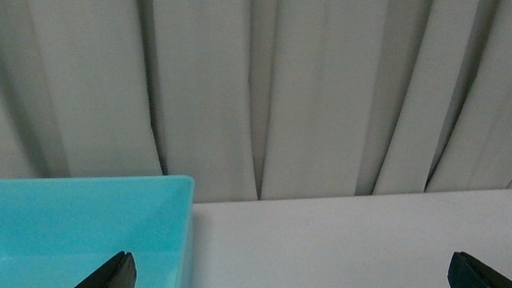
<question>Am I, at my fingertips, closer than 10 inches to the turquoise plastic tray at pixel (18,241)? Write 1 for yes and 0 for no.</question>
<answer>0</answer>
